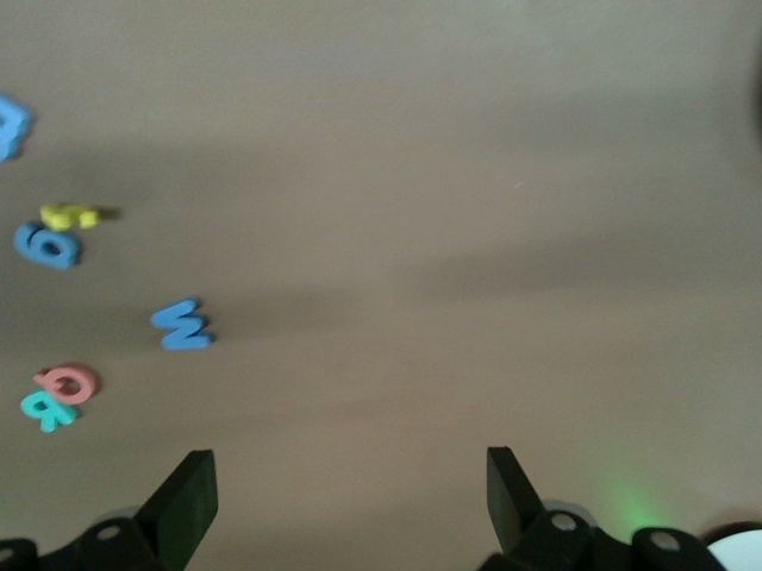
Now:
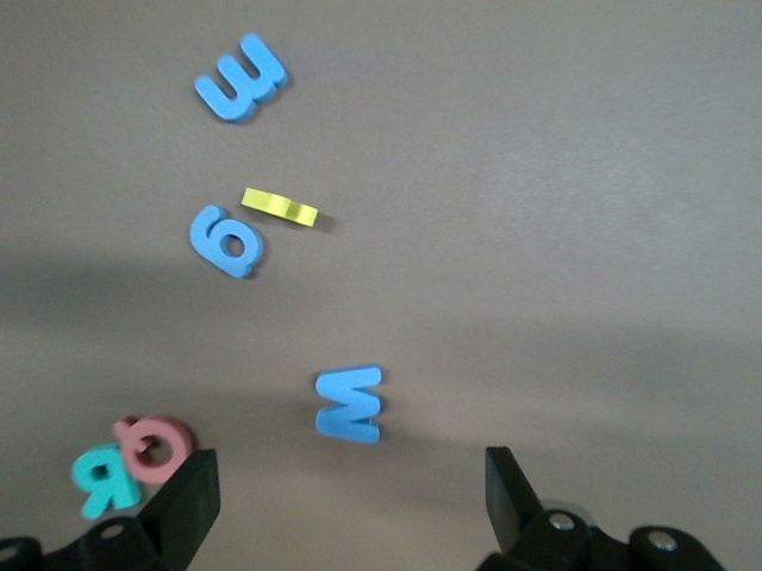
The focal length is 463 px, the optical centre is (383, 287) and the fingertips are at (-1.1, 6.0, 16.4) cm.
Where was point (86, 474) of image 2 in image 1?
[31, 409]
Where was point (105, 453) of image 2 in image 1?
[37, 395]
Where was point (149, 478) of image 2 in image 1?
[75, 401]
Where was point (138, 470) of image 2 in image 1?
[65, 398]
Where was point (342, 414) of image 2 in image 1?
[177, 335]
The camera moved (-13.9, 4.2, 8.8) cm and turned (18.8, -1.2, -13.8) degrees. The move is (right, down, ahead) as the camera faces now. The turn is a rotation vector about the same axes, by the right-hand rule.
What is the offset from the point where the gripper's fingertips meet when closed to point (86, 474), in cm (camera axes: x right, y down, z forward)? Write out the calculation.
In image 1: (31, 409)
Lens distortion: small
Corrected for the turn = (31, 409) rotated by (-18.8, 1.2, 13.8) degrees = (-35, 485)
Parallax in x = -35 - 86 = -121 px
Pixels from centre = -35 - 383 = -418 px
Depth = (focal length * move right - pixels from centre * move ahead) / parallax = (463 * (-13.9) - (-418) * 8.8) / (-121) = (-6435.7 - (-3678.4)) / (-121) = -2757.3 / (-121) = 22.8 cm
Right of the camera: about -14.9 cm
Down from the camera: about 9.3 cm
From the fingertips = (right, down, depth) - fingertips = (-14.9, 9.3, 22.8) - (-1.1, 6.0, 16.4) = (-13.8, 3.3, 6.4) cm
Between the fingers? no
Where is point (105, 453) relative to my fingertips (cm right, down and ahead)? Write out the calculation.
In image 1: (37, 395)
Lens distortion: small
Corrected for the turn = (37, 395) rotated by (-18.8, 1.2, 13.8) degrees = (-21, 470)
Parallax in x = -21 - 105 = -126 px
Pixels from centre = -21 - 383 = -404 px
Depth = (focal length * move right - pixels from centre * move ahead) / parallax = (463 * (-13.9) - (-404) * 8.8) / (-126) = (-6435.7 - (-3555.2)) / (-126) = -2880.5 / (-126) = 22.9 cm
Right of the camera: about -14.0 cm
Down from the camera: about 8.4 cm
From the fingertips = (right, down, depth) - fingertips = (-14.0, 8.4, 22.9) - (-1.1, 6.0, 16.4) = (-12.9, 2.4, 6.5) cm
Between the fingers? no
